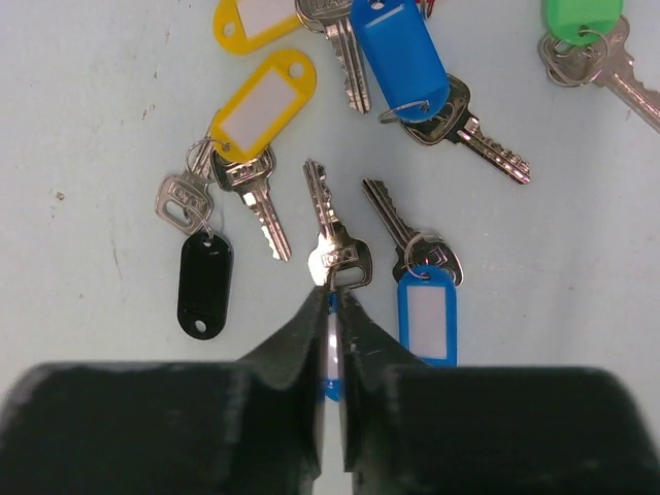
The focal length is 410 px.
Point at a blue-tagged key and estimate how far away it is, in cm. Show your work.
Pixel: (395, 40)
Edge pixels: (371, 66), (434, 46)
Size in the image = √((434 − 371)² + (66 − 46)²) = 66 px
Actual size ≈ 2.2 cm
Depth = focal length × actual size / size in the image = 410 × 2.2 / 66 = 13.7 cm
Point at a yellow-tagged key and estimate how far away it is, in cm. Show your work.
Pixel: (278, 90)
Edge pixels: (220, 154), (307, 58)
Size in the image = √((307 − 220)² + (154 − 58)²) = 130 px
Actual size ≈ 4.9 cm
Depth = focal length × actual size / size in the image = 410 × 4.9 / 130 = 15.5 cm
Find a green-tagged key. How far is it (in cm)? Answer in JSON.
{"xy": [571, 18], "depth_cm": 12.7}
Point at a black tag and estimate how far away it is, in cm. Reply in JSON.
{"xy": [207, 258], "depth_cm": 16.6}
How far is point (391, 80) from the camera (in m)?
0.14
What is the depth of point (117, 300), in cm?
18.3
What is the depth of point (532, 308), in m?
0.15
